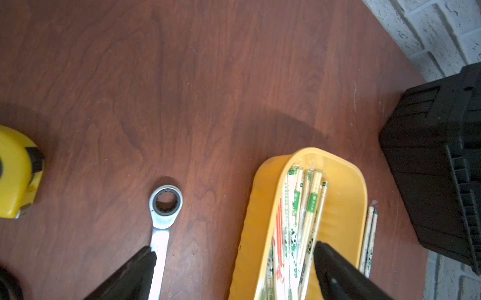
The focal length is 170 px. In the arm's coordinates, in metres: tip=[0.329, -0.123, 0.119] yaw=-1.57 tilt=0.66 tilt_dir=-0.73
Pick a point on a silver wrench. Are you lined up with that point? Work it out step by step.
Silver wrench: at (162, 217)
Where the gripper would land if it went straight down: (194, 200)
Gap right in the picture ≈ -0.033 m
Gap up in the picture ≈ -0.009 m
Picture right, in the arm's axes = (cos(yaw), sin(yaw)) = (cos(-1.57), sin(-1.57)) = (0.001, -1.000)
Picture up, in the arm's axes = (-sin(yaw), cos(yaw)) = (1.000, 0.001)
Move = gap right × picture right + gap up × picture up = -0.033 × (0.001, -1.000) + (-0.009) × (1.000, 0.001) = (-0.009, 0.033) m
Target = tip + move = (0.329, -0.123) + (-0.009, 0.033) = (0.320, -0.090) m
Distance to move = √((-0.009)² + 0.033²) = 0.034 m
Lined up (within 0.02 m)? 0.034 ≥ 0.02, so no
